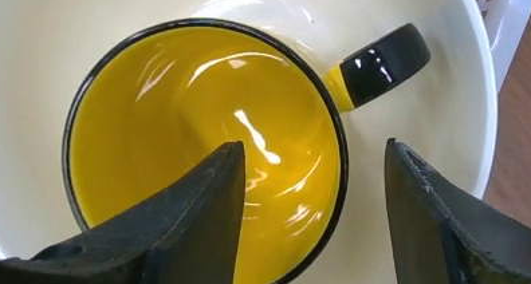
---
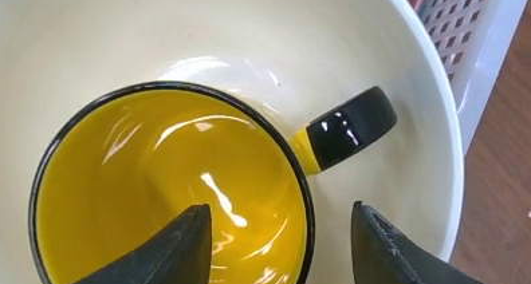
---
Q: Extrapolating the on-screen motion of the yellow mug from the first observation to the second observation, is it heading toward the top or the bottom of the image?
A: the bottom
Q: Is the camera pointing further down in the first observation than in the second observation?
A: yes
